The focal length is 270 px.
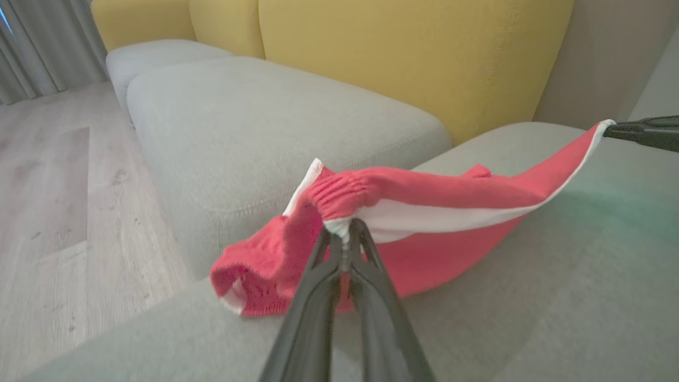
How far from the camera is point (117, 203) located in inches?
37.14

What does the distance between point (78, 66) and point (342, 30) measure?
282.6 centimetres

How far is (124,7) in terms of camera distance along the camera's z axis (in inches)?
71.10

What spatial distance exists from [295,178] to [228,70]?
70.4cm

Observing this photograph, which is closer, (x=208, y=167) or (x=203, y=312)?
(x=203, y=312)

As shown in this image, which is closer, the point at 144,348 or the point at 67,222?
the point at 144,348

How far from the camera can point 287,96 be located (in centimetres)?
66.0

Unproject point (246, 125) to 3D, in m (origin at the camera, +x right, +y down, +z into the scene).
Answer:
(-0.176, -0.123, 0.523)

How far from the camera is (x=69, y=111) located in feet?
6.033

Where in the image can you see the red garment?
(432, 194)

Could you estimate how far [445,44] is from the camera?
59.9cm

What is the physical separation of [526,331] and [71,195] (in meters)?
1.399

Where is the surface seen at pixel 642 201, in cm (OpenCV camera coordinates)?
(33.6, 1.1, 28.1)

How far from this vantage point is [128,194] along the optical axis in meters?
0.982

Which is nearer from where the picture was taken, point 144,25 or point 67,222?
point 67,222

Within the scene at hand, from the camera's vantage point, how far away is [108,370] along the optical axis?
6.63 inches

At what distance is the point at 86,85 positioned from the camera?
7.961 feet

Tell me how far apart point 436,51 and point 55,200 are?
53.66 inches
